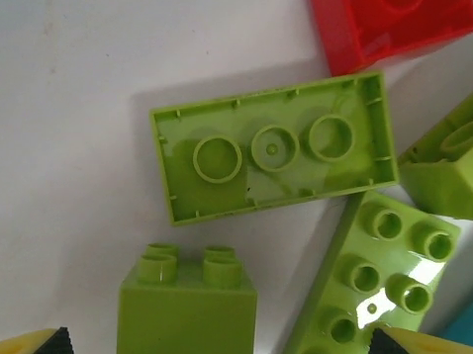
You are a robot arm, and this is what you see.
Suppose the upturned green brick seen at (276,149) gets towed away from the small green brick seen at (184,312). Which side of the upturned green brick seen at (276,149) is at the back, right or left?
Answer:
Left.
The arm nudges the upturned green brick seen at (276,149) directly toward the small green brick seen at (184,312). In which image direction does the upturned green brick seen at (276,149) move, right or left?
Answer:
Left.
If pixel rows were numbered from the bottom of the photo upward, which of the upturned green brick seen at (276,149) or the red brick seen at (391,12) would sit on a lower-numbered row?
Answer:
The upturned green brick.
Measuring the gap starting at the gripper and ending at the red brick seen at (391,12), which direction would the ruler point, from the camera's view, left or right?
Answer:
Right.
